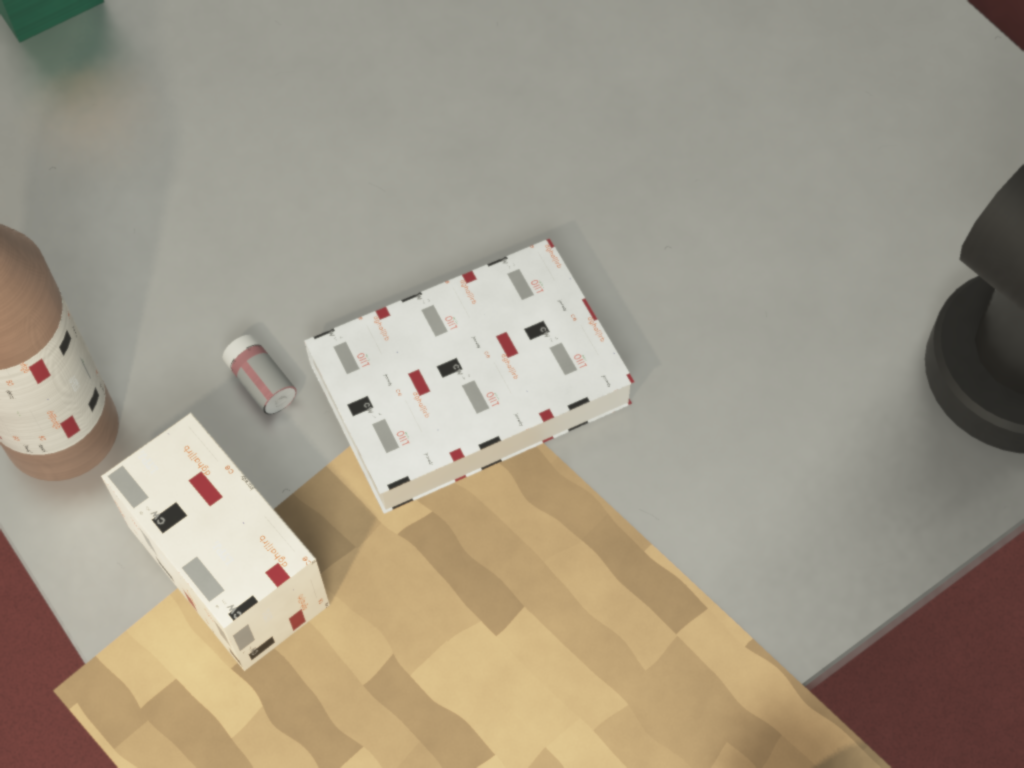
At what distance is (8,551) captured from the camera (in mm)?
1810

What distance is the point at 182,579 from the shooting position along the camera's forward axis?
979 mm

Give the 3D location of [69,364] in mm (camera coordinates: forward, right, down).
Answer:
(995, -264, -12)

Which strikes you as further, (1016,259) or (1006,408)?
(1006,408)

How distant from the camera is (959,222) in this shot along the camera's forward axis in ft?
3.844

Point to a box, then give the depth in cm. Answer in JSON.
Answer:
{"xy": [218, 540], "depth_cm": 97.8}

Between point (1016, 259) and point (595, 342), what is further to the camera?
point (595, 342)

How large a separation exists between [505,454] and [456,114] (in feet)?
0.922

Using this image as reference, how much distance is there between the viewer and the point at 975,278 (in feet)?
3.647

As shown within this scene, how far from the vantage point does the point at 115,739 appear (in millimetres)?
1003

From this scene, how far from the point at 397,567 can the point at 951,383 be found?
37.5 cm

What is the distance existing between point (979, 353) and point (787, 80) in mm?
274

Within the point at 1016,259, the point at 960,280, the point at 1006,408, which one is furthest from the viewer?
the point at 960,280

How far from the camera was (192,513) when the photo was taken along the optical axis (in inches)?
38.82

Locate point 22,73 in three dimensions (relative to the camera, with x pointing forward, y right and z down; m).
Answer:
(1.242, -0.365, -0.232)

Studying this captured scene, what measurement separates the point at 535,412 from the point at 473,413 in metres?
0.040

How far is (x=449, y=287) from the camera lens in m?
1.113

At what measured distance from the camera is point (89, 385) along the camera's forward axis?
3.387ft
